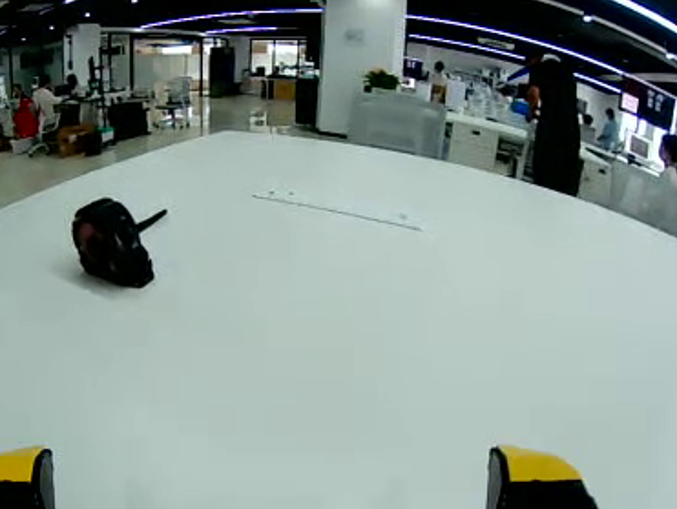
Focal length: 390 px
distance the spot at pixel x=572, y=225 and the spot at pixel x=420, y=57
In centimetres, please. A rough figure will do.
642 cm.
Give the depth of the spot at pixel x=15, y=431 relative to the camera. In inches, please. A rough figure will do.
7 in.
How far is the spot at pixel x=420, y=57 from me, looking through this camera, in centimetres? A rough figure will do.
612 cm.
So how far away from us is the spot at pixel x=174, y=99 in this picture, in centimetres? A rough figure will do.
502 cm.
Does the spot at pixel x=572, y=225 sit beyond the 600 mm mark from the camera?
Yes.
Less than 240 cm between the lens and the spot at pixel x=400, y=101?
Yes.
